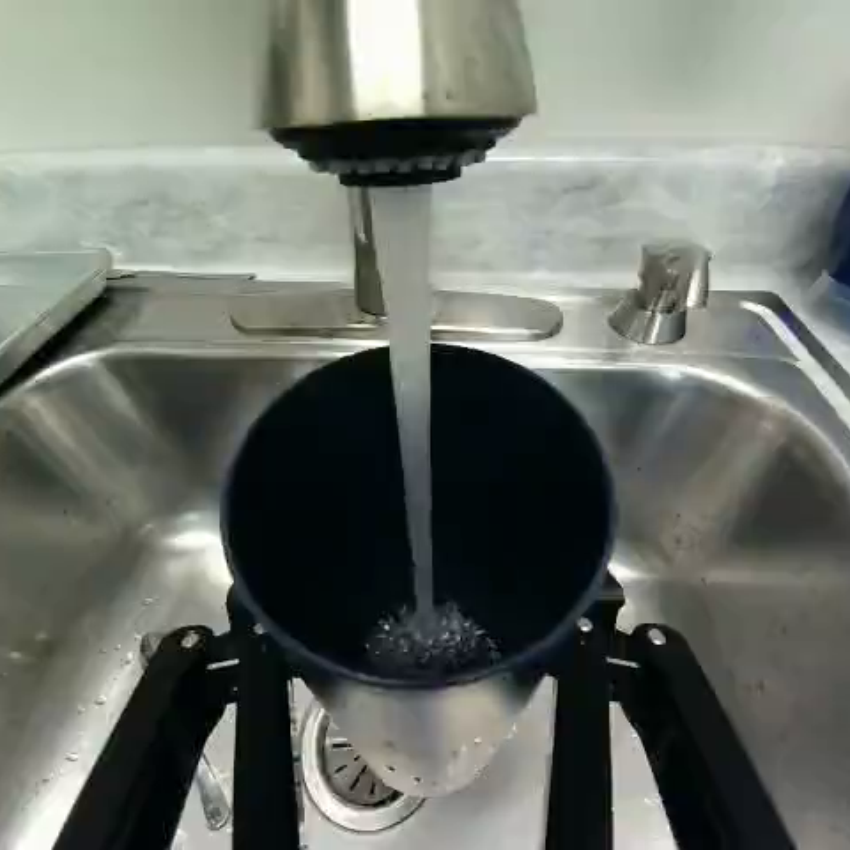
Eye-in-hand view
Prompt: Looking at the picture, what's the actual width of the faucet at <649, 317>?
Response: 1.6in, roughly.

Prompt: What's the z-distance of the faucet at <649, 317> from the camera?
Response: It's roughly 11.9in from the lens.

